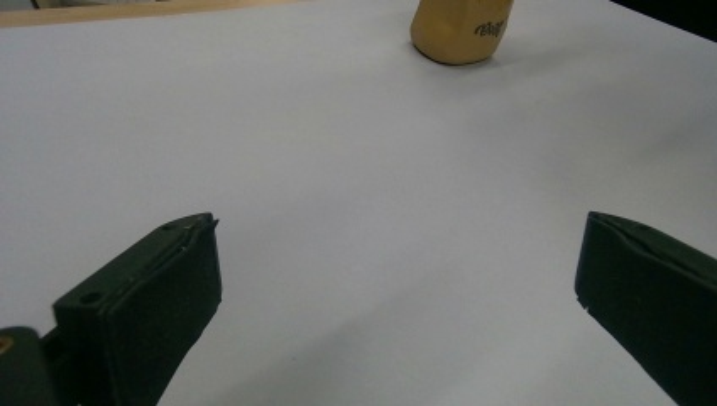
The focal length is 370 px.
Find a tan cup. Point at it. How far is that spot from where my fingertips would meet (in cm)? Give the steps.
Where the fingertips would meet: at (390, 227), depth ≈ 11.4 cm
Tan cup: at (459, 26), depth ≈ 30.1 cm
Ahead = object depth - fingertip depth = 30.1 - 11.4 = 18.7 cm
Right of the fingertips ≈ 7.3 cm
Down from the fingertips ≈ -15.4 cm
Total distance = √(ahead² + right² + down²) = √(18.7² + 7.3² + (-15.4)²) = 25.3 cm
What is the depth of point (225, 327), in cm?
14.3
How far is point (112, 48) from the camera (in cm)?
28.1
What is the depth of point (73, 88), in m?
0.238
